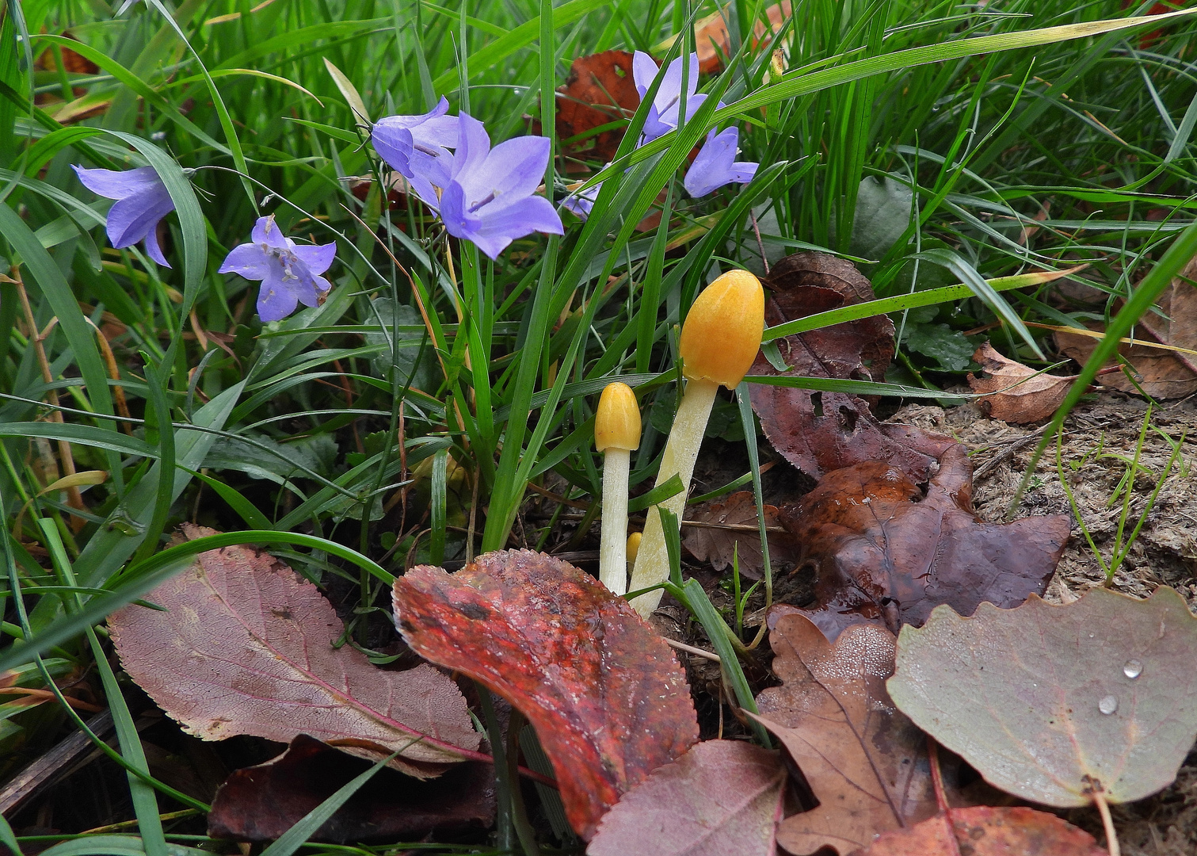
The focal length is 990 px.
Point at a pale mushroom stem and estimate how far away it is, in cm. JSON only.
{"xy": [670, 467], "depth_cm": 17.0}
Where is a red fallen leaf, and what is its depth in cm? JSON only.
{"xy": [280, 667], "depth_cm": 15.7}
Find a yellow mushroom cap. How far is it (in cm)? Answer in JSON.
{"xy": [724, 330], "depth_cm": 15.7}
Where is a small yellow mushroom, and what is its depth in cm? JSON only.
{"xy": [704, 372], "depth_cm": 16.1}
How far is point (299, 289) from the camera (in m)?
0.172
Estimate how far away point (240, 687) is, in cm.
15.2
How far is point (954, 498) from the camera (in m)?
0.178
